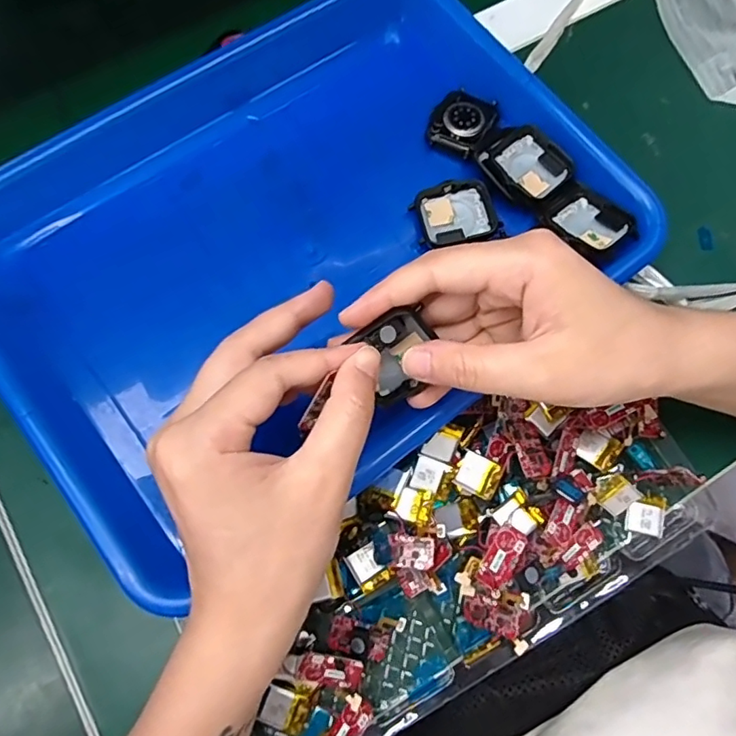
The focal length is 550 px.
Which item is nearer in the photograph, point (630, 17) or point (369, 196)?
point (369, 196)

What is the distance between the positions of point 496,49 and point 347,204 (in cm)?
13.2

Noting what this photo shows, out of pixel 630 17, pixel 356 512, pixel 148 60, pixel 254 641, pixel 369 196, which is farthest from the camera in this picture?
pixel 148 60

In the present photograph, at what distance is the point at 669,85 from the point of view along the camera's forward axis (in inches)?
14.22

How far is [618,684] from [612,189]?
0.914ft

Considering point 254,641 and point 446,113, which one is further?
point 446,113

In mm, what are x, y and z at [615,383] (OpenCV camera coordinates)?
(97, 6, 206)

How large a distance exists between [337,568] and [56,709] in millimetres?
149

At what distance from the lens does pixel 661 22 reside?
0.374 meters

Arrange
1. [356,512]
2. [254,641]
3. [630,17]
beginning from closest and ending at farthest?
[254,641] → [356,512] → [630,17]

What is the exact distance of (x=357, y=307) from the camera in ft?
0.727

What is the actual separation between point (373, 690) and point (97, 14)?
1.171 meters

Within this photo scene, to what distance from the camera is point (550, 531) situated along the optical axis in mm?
252

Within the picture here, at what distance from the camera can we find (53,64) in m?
0.990

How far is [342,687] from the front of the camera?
9.89 inches

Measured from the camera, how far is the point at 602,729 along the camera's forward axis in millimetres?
281

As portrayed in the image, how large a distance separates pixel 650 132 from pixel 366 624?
1.145 feet

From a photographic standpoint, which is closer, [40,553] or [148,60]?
[40,553]

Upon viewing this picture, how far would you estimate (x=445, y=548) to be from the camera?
254 millimetres

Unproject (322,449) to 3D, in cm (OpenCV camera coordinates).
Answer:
(-1.6, 2.9, 19.6)

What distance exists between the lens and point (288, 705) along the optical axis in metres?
0.257

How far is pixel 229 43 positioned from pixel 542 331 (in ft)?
0.970

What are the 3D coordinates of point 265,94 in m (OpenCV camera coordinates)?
(-0.062, -0.168, 0.343)
